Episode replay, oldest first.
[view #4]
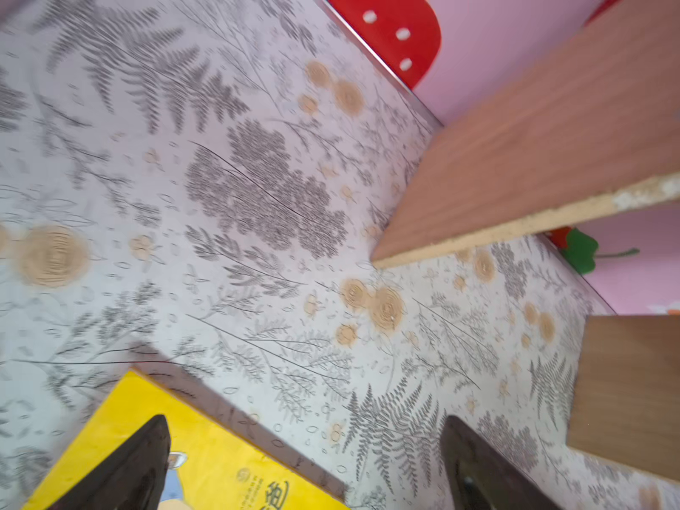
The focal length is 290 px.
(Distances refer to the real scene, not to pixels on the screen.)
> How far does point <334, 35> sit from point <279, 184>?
Approximately 7.5 inches.
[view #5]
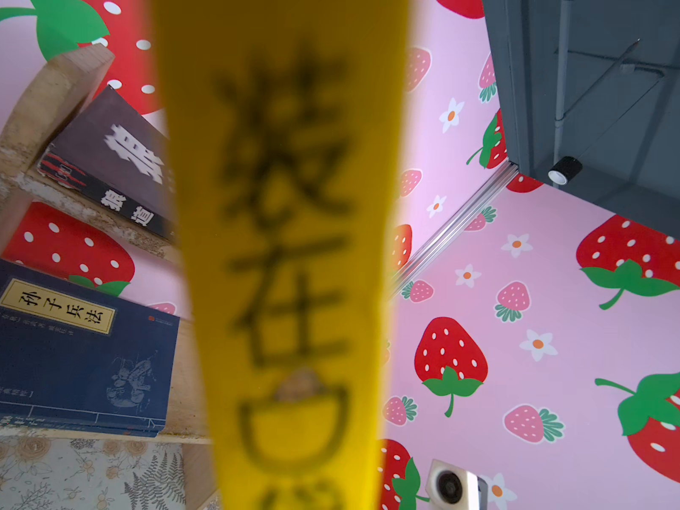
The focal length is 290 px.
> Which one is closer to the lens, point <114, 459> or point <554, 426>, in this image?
Point <114, 459>.
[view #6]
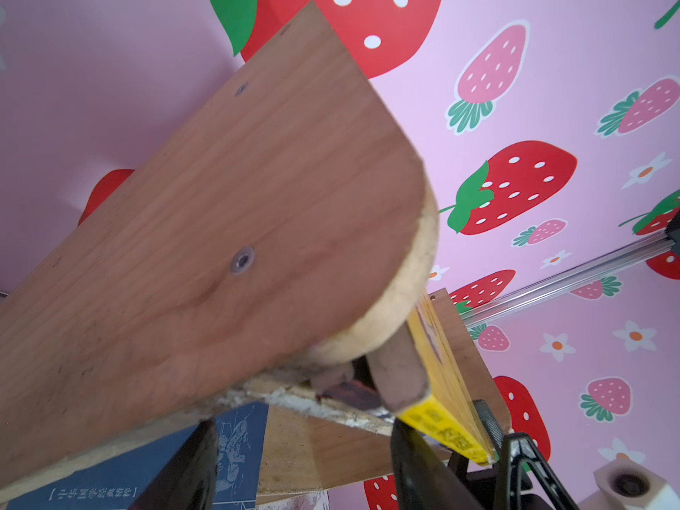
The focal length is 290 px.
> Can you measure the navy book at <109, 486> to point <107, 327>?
Approximately 4.7 inches.
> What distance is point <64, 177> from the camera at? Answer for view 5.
Approximately 5.9 inches.
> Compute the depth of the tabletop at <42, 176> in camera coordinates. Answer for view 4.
Approximately 6.8 inches.
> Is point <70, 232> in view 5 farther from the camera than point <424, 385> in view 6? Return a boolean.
True
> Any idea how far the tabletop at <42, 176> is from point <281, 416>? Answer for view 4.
Approximately 9.5 inches.
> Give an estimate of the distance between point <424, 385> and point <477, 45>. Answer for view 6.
Approximately 12.9 inches.
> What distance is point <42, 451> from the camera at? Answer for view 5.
Approximately 14.1 inches.
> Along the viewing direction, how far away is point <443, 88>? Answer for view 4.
Approximately 15.8 inches.
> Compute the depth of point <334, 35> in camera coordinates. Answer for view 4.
Approximately 13.2 inches.
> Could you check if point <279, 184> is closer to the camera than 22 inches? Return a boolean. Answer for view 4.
True
